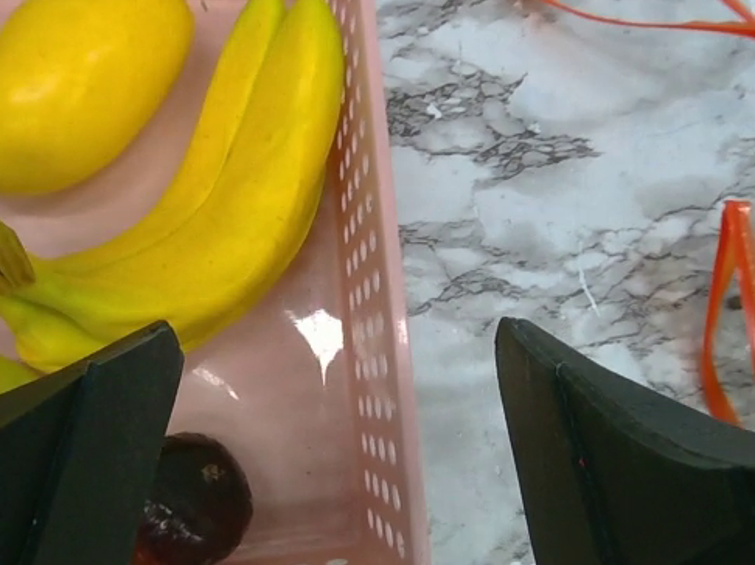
The arm sets a ruler down so it separates the yellow banana @ <199, 278> from the orange zip @ <727, 27>. Which side of the ruler is the yellow banana @ <199, 278> on in the image, left or right?
[1] left
[2] right

1

For someone facing the camera, would it be right to tell them the orange zip @ <727, 27> is on their right compared to the yellow banana @ <199, 278>?
[1] no
[2] yes

1

In OpenGL-style texture coordinates with v = 0 at the bottom of the image, which has the smaller v, the orange zip @ <727, 27> or the yellow banana @ <199, 278>?
[1] the orange zip
[2] the yellow banana

2

